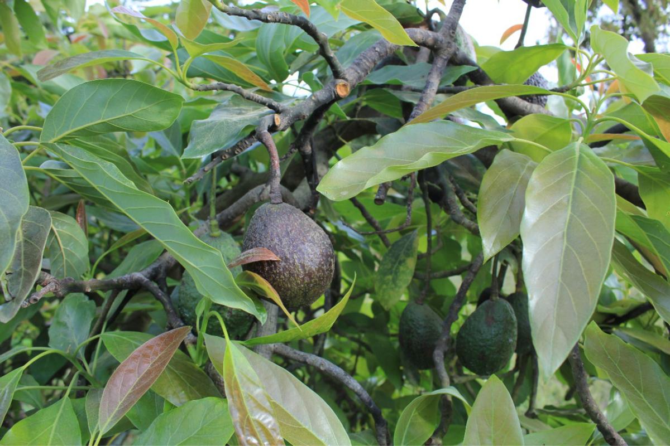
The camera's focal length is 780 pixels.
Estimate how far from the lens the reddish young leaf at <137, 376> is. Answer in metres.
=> 0.634 m
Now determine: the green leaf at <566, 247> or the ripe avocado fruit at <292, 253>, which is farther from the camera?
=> the ripe avocado fruit
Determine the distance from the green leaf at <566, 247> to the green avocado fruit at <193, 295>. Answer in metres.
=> 0.347 m
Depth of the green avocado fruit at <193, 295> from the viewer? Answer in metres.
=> 0.733 m
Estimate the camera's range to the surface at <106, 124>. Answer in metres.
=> 0.690 m
